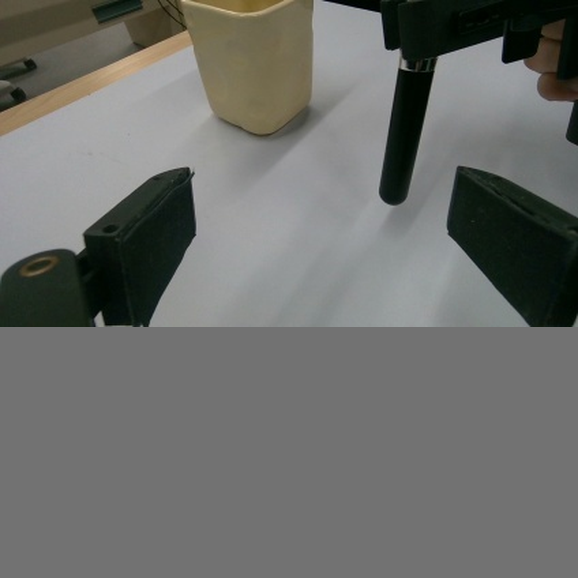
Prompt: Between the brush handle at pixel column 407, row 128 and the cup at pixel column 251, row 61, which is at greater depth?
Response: The cup is the farther one.

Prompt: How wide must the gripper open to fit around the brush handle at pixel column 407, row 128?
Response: Looks like 0.015 meters.

